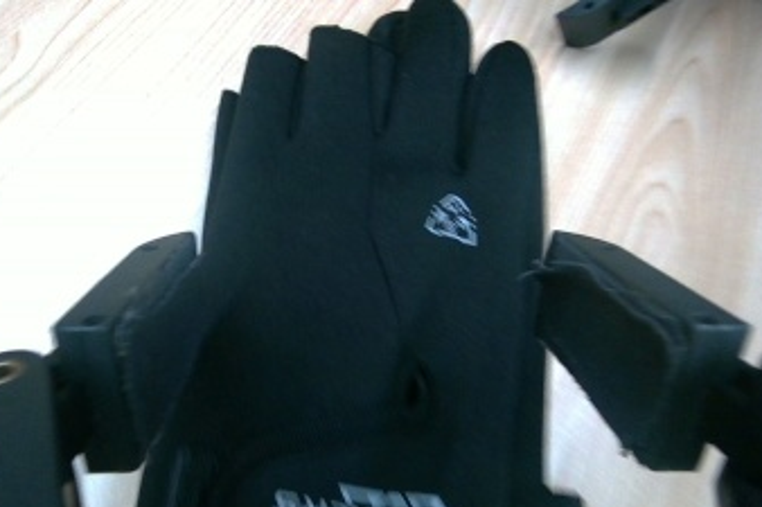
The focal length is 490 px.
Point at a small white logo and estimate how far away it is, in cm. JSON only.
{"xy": [449, 219], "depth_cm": 15.9}
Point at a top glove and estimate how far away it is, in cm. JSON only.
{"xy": [366, 226], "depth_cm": 15.4}
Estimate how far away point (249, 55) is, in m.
0.191
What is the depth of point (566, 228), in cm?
17.5
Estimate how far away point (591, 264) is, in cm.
8.9
